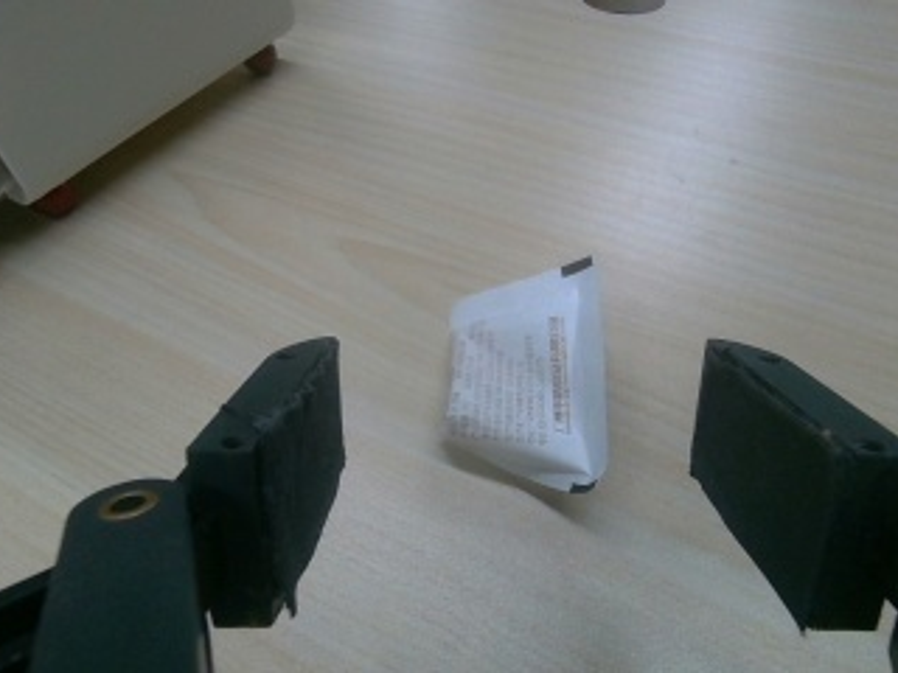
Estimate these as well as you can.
Measured across, the white paper packet comes to 4.2 centimeters.
Seen from the camera, the white paper packet lies at a depth of 16.4 centimeters.
